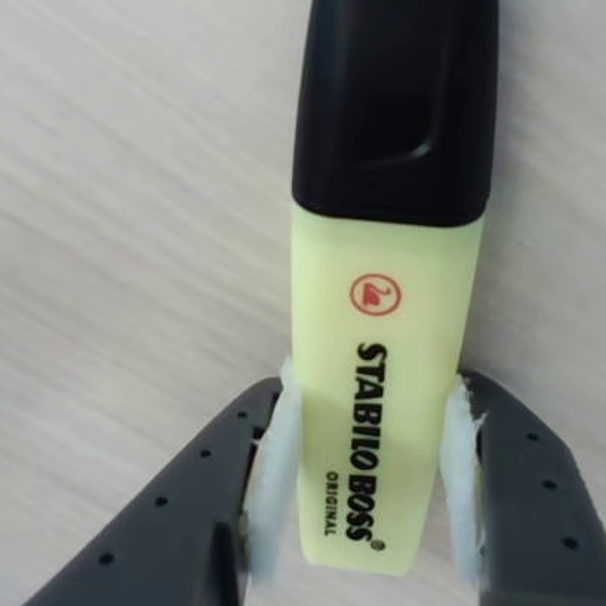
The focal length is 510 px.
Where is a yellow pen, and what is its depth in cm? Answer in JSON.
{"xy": [400, 60], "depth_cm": 8.3}
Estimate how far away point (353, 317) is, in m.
0.102
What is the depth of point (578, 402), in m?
0.121
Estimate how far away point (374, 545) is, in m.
0.130
